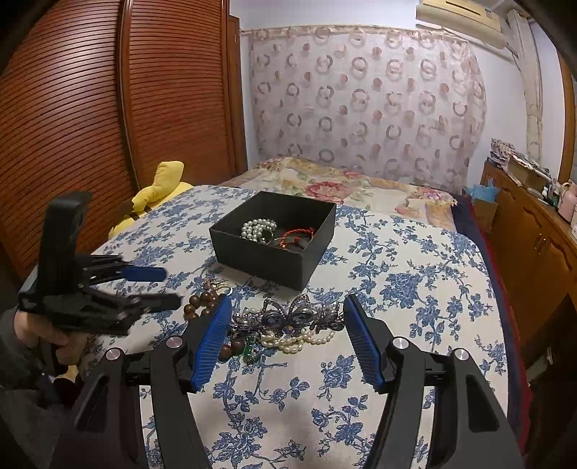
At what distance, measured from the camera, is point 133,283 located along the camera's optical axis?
265mm

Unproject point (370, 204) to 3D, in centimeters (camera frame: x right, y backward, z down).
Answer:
(42.1, -105.7, -19.5)

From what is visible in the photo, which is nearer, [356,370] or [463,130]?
[356,370]

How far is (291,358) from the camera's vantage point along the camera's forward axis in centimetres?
18.7

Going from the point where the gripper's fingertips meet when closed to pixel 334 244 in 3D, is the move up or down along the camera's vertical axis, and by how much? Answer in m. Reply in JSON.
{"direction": "up", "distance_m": 0.035}

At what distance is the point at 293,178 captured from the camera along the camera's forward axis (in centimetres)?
132.1

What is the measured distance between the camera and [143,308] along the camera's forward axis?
6.34 inches

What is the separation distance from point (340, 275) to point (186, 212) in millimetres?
342

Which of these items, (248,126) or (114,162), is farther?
(248,126)

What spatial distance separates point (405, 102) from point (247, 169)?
1805 mm

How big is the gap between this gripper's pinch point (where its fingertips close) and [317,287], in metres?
0.136

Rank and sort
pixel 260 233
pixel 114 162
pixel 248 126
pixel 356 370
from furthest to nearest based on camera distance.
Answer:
pixel 248 126
pixel 114 162
pixel 260 233
pixel 356 370

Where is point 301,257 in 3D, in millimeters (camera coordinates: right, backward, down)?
(14, -222, 14)

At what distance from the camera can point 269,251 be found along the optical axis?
0.237 m

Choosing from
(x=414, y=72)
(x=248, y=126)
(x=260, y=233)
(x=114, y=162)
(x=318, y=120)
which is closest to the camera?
(x=260, y=233)

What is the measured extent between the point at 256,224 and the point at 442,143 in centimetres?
203.5

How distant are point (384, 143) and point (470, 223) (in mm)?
1219

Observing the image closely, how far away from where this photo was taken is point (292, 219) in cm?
35.0

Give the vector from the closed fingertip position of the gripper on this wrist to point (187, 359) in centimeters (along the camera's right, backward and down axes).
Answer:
(-3.8, 6.2, 0.6)

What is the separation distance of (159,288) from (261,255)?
0.151 meters

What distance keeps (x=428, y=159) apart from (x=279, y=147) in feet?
4.988

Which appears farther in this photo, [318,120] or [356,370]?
[318,120]

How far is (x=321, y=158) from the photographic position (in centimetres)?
211.0

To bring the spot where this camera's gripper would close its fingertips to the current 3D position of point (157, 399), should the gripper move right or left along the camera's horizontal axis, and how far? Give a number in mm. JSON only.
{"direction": "left", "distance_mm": 40}

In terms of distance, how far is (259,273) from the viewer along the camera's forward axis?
0.888 ft

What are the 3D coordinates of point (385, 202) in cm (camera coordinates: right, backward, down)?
(51.3, -107.0, -21.2)

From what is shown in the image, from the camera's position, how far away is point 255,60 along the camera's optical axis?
1.708 metres
